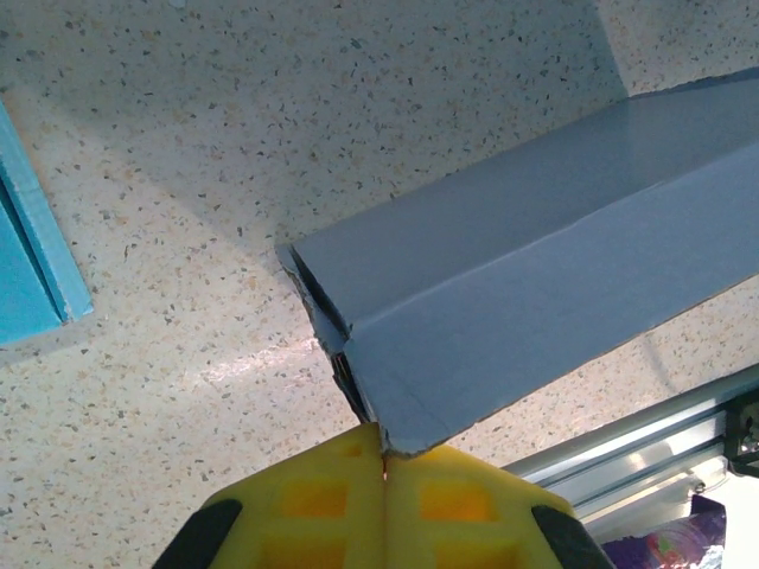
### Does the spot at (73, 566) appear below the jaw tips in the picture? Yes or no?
Yes.

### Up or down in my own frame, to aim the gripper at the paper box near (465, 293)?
Up.

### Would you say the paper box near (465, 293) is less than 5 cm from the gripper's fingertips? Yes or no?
Yes.

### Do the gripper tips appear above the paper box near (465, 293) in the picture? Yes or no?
No.

